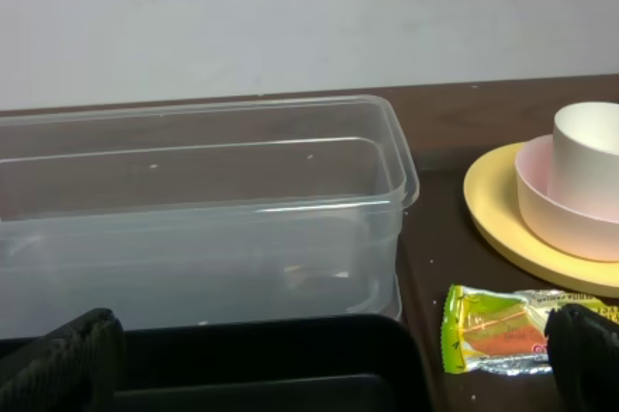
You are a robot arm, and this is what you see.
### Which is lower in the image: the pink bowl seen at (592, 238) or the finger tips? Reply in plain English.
In the image, the finger tips appear lower than the pink bowl seen at (592, 238).

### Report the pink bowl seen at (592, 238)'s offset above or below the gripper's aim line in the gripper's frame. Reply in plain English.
The up/down offset of the pink bowl seen at (592, 238) from the tool axis, in the gripper's own frame, is 102 mm down.

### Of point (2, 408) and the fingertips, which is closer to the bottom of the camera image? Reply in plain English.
Point (2, 408) is closer to the bottom edge than the fingertips.

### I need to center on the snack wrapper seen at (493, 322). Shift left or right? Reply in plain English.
The lateral correction needed for the snack wrapper seen at (493, 322) is to the right.

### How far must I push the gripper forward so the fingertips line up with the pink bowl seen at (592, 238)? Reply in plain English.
Depth-wise, along the approach, the pink bowl seen at (592, 238) lies in front of the fingers by 181 mm.

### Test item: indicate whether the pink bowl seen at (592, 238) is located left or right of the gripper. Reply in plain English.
Relative to the end effector, the pink bowl seen at (592, 238) falls on the right.

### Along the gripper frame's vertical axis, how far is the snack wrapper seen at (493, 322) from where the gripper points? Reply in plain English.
For the arm to point straight at the snack wrapper seen at (493, 322), its up/down shift in the tool frame is 130 mm down.

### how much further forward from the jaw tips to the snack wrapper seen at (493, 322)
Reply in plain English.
The forward distance from the fingertips along the gripper's axis to the snack wrapper seen at (493, 322) is 134 mm.

